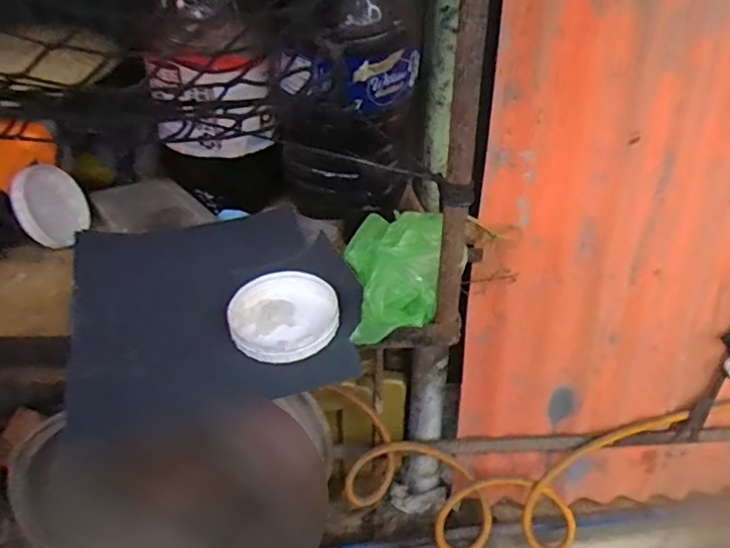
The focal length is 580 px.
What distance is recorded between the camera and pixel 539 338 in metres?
0.965

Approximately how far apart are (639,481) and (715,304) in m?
0.372

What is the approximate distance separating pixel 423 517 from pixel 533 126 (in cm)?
69.6

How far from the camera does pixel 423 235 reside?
564 mm

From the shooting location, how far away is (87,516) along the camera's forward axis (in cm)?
81.7

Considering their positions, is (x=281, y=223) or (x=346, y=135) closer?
(x=281, y=223)

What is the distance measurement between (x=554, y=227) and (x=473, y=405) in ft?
1.100

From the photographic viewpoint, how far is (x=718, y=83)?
80.3 centimetres

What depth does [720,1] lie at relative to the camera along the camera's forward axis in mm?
764

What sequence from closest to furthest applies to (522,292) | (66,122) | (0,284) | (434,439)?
1. (0,284)
2. (66,122)
3. (522,292)
4. (434,439)

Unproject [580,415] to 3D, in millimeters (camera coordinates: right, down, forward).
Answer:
(386, 253, 1022)

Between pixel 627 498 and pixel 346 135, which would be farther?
pixel 627 498

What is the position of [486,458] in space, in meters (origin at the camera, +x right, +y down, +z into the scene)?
(0.217, 0.329, 1.023)

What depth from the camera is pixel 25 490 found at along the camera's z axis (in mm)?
791

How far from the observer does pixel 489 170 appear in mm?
828

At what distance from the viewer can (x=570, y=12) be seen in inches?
29.87

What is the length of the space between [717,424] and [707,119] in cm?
54.1

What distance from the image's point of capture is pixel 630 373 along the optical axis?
0.994 meters

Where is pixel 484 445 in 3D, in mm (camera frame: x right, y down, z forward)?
(213, 305, 1023)

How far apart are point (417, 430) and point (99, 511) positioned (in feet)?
1.632

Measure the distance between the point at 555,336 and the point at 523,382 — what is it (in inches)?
3.83

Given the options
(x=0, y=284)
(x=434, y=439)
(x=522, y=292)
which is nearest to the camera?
(x=0, y=284)

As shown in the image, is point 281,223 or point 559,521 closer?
point 281,223
